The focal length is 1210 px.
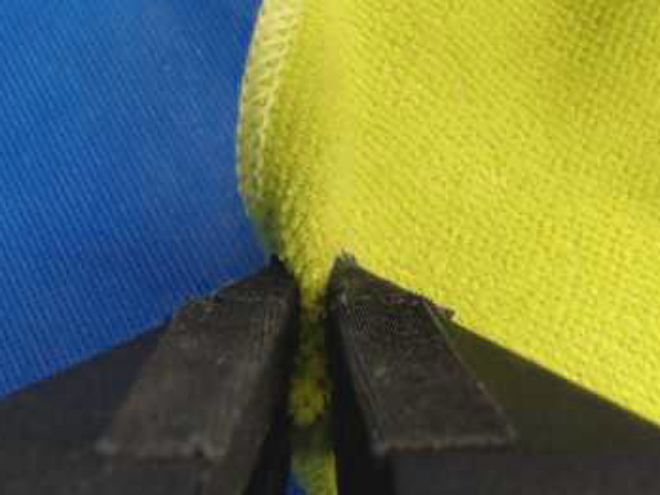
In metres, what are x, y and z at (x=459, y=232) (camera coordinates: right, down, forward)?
(0.021, -0.002, 0.195)

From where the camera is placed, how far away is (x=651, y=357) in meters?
0.192

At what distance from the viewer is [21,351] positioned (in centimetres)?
21.5

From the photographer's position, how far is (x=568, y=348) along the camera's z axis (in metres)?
0.191

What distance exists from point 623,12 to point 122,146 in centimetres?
9.3

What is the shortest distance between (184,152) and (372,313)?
4.17 inches

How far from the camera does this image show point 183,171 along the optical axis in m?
0.224

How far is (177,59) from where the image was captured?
0.231 m

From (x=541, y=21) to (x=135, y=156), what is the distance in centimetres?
7.8

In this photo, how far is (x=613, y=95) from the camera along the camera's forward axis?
19.9 cm

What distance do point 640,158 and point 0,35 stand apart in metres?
0.125

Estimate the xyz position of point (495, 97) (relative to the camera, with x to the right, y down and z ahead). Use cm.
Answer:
(2.7, -2.5, 19.9)

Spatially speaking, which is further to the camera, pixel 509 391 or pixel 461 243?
pixel 461 243

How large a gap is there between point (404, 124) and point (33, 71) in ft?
0.265

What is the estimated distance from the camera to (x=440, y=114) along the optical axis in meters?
0.198

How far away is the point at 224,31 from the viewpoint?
0.764 ft

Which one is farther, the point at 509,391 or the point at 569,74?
the point at 569,74

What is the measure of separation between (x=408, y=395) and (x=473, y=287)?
0.318 feet

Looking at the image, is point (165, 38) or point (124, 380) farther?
point (165, 38)

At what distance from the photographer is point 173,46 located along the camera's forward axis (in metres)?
0.232

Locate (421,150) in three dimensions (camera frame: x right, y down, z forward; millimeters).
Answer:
(15, -16, 196)
